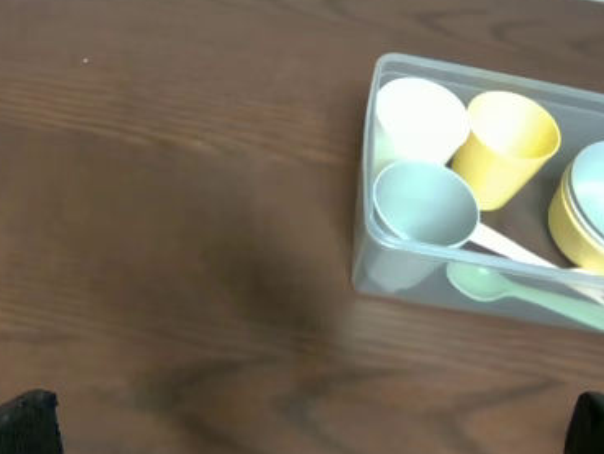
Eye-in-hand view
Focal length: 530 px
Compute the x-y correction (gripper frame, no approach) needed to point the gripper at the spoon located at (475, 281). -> The sideways and vertical offset from the gripper's axis to the spoon located at (475, 281) is 11.9 centimetres to the right and 12.4 centimetres down.
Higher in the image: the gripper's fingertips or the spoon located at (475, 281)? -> In the image, the spoon located at (475, 281) appears higher than the gripper's fingertips.
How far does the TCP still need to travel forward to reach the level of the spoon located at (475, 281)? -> The approach depth from the fingertips to the spoon located at (475, 281) is about 25.1 centimetres.
